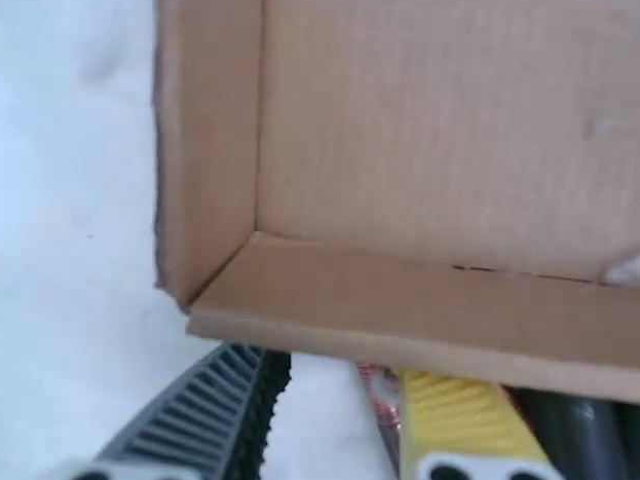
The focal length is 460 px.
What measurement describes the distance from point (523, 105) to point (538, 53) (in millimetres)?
12

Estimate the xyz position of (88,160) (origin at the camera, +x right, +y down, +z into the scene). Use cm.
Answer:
(-6.2, -2.1, 12.4)

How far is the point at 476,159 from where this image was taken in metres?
0.12

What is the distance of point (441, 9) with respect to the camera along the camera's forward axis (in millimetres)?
111

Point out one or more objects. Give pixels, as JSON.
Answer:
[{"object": "copper bolt", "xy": [377, 405]}]

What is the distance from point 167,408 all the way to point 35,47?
0.315 feet

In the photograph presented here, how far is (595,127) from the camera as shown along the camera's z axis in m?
0.12

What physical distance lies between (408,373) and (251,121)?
0.235ft

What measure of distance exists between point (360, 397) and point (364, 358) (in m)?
0.05

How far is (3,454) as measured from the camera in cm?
14.9

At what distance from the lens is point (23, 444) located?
147mm

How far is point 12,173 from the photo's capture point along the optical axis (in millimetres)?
126

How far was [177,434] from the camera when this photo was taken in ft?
0.28

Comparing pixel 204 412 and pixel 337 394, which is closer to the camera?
pixel 204 412

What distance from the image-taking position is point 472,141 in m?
0.12

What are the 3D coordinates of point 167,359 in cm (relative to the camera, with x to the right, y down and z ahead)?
(-4.5, 3.6, 13.9)

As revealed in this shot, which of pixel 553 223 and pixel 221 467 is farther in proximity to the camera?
pixel 553 223
